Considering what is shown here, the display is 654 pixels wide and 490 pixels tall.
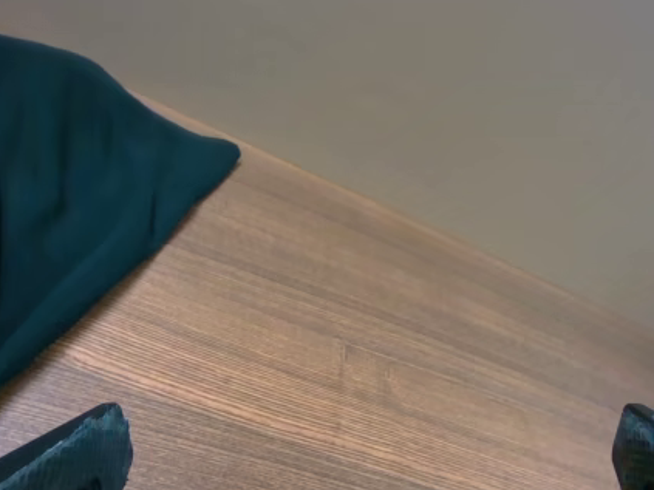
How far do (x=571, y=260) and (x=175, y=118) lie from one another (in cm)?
52.9

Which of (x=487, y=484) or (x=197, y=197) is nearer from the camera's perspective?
(x=487, y=484)

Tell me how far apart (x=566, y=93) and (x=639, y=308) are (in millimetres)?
354

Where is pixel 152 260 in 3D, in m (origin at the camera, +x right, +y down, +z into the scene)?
(-0.124, 0.011, 0.372)

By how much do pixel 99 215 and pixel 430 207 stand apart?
15.50 inches

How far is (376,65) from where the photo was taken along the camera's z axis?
0.544m

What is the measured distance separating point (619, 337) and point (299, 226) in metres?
0.456

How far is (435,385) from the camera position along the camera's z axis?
0.392 metres

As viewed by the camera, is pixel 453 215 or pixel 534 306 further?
pixel 453 215

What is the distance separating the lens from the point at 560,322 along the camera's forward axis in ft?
1.928

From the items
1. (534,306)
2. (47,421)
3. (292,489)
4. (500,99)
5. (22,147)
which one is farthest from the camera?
(534,306)

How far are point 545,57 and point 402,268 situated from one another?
0.273 meters

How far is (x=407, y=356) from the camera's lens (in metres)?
0.406

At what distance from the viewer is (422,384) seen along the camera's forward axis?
0.387 metres

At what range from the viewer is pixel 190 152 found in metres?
0.494

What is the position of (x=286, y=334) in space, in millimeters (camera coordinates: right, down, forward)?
(-28, 65, 367)

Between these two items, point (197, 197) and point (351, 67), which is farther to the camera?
point (351, 67)

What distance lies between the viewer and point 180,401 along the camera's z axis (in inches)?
11.32

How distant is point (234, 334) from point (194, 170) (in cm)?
18.9

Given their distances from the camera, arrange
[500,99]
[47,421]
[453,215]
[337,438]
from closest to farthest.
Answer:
[47,421]
[337,438]
[500,99]
[453,215]

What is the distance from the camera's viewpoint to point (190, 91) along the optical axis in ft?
1.912

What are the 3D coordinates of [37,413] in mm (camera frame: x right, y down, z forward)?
(-137, 80, 250)

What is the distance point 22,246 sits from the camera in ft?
1.026
